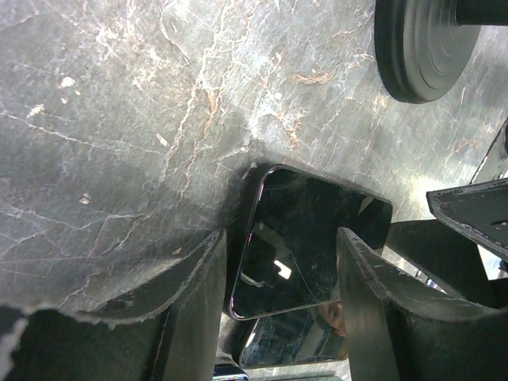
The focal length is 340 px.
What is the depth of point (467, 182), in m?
0.397
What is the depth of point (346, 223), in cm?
19.9
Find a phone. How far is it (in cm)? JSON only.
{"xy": [298, 205], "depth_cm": 16.7}
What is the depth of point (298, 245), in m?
0.175
